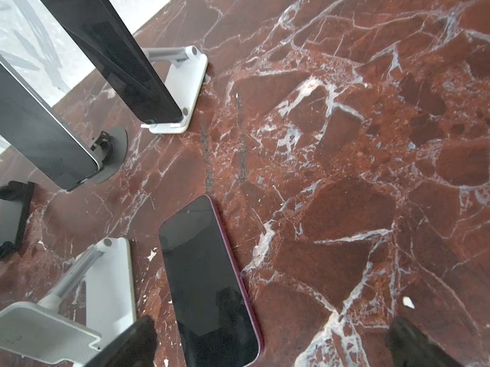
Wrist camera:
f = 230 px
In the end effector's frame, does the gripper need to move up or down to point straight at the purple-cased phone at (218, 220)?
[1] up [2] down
[2]
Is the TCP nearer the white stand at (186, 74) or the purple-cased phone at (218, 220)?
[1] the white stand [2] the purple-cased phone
[2]
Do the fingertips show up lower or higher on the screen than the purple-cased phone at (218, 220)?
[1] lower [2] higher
[1]
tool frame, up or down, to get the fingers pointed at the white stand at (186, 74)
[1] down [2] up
[2]
